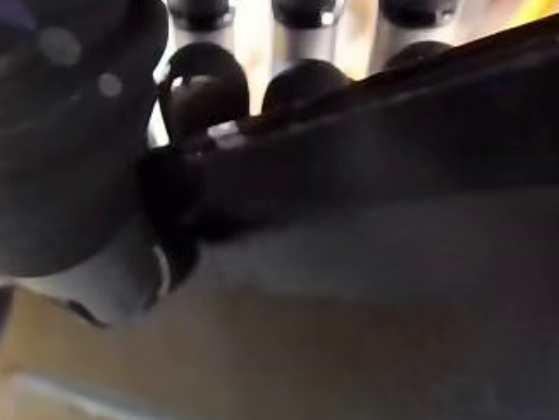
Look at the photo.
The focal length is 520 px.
1. Let me know whether point [456, 252] is farther from the camera than 200 mm. Reply YES or NO.
NO
2. the camera and point [515, 267] less than 40 mm apart? Reply YES or NO.
NO
3. Report the depth difference of point [315, 45] with respect to point [420, 64]. Answer in millimetres.
about 48 mm
